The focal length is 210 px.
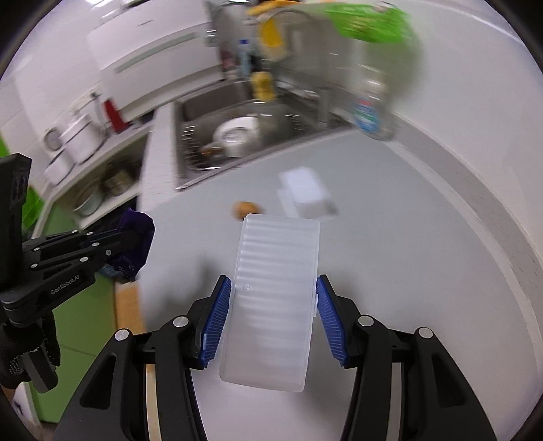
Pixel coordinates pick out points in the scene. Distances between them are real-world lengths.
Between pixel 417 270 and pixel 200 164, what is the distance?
461 millimetres

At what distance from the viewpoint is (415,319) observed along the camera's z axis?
18.0cm

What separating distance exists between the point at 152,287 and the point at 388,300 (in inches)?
11.95

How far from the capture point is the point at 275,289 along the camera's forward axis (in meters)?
0.117

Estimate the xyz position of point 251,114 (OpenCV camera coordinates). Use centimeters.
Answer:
(-6.8, -35.8, 57.0)

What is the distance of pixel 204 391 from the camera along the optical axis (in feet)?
0.552

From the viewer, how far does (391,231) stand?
25.0 cm

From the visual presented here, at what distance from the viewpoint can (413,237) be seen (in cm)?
23.9

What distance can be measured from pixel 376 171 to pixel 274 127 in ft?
0.801

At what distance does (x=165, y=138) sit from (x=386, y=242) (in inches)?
24.54

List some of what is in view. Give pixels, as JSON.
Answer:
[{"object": "clear ribbed plastic tray", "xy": [275, 288]}]

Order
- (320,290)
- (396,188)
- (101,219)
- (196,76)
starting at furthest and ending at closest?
(101,219), (196,76), (396,188), (320,290)

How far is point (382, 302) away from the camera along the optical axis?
0.201m

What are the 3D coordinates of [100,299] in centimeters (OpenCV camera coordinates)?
(-115.6, 46.3, 98.1)

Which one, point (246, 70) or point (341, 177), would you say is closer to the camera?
point (341, 177)

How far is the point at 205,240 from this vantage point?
28.4 centimetres

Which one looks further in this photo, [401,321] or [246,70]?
[246,70]

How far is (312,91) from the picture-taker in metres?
0.390
